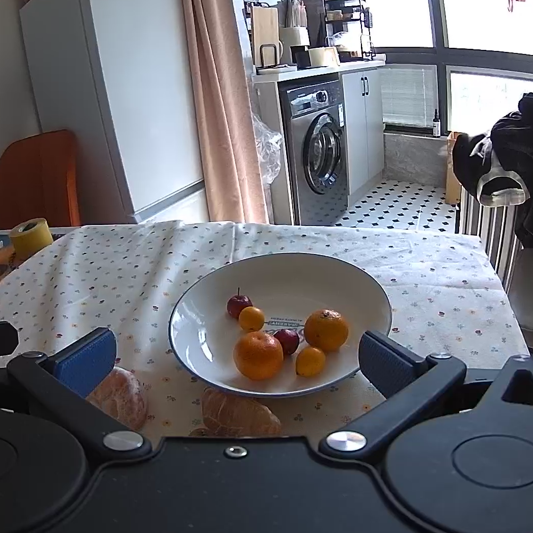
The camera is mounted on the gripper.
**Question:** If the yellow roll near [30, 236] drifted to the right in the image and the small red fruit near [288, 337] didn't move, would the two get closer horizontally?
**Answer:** yes

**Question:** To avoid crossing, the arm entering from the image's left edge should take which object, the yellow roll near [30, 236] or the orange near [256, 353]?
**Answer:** the yellow roll

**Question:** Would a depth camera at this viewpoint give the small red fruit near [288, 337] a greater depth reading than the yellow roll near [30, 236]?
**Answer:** no

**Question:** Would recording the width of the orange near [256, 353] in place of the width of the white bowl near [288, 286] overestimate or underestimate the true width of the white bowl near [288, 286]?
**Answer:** underestimate

